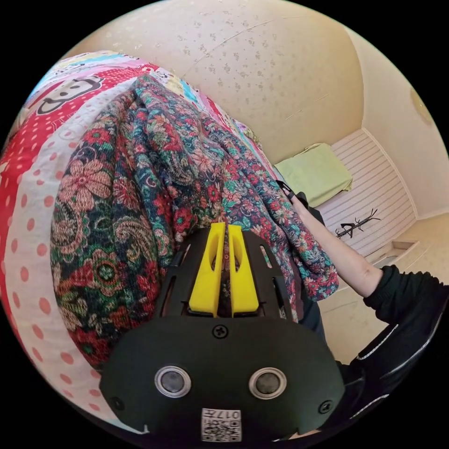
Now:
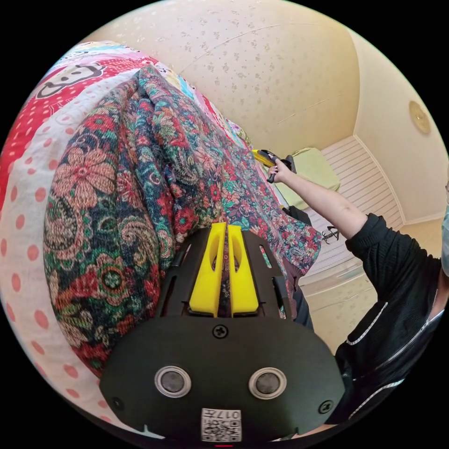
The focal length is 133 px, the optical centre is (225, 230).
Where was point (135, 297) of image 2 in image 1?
[127, 290]
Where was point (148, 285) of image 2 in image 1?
[141, 280]
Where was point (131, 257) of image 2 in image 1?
[124, 252]
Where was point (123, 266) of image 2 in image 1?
[117, 261]
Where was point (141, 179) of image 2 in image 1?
[140, 183]
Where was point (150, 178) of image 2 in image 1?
[147, 182]
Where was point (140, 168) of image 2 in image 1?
[138, 173]
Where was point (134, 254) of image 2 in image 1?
[127, 250]
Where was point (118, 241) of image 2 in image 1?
[112, 239]
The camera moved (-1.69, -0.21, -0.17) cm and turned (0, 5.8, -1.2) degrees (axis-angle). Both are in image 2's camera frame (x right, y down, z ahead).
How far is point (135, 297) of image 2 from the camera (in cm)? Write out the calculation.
Same point in image 1: (127, 290)
Lens distortion: too large to triangulate
Depth by eye ≈ 5.3 cm
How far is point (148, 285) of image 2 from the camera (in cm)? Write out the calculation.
Same point in image 1: (141, 280)
Lens distortion: too large to triangulate
Depth by eye ≈ 6.2 cm
